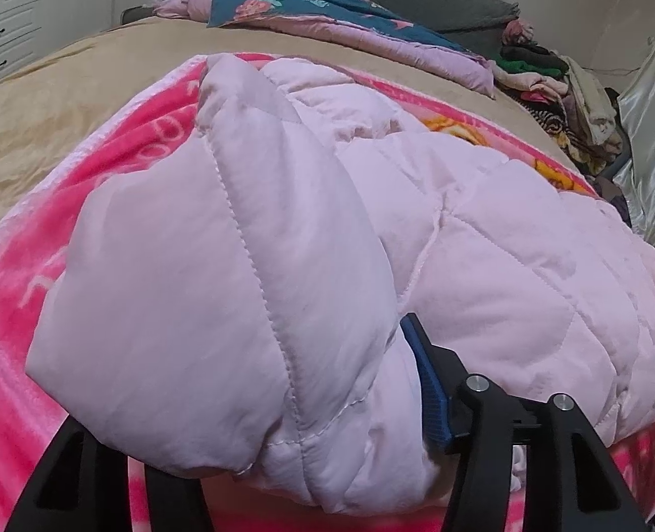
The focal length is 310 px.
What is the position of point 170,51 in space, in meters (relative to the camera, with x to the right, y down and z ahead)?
(-0.408, -0.549, 0.589)

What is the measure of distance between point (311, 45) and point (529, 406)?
1.11 m

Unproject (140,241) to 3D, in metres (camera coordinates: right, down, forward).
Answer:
(-0.040, -0.005, 0.058)

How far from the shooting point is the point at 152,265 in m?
0.06

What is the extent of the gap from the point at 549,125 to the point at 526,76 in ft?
0.98

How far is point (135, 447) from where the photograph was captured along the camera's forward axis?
4.9 centimetres

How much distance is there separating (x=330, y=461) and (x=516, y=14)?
2.42m

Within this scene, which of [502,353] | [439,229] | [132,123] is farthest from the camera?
[132,123]

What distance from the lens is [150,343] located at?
0.05m

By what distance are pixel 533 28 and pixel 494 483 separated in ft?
7.65

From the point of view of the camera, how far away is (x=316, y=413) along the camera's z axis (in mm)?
66

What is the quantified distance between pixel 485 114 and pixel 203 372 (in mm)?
1030

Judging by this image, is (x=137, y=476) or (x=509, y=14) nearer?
(x=137, y=476)

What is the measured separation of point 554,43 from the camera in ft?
4.46

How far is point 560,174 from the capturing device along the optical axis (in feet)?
1.77

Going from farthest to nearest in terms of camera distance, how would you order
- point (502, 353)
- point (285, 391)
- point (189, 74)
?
point (189, 74) > point (502, 353) > point (285, 391)

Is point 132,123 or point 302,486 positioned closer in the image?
point 302,486

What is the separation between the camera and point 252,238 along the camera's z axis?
0.07 metres

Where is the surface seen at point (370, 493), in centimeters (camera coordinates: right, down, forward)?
(1.2, 6.3, 6.9)

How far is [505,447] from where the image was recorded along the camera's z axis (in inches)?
2.15

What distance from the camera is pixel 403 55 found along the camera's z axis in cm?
97.1

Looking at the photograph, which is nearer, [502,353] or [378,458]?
[378,458]
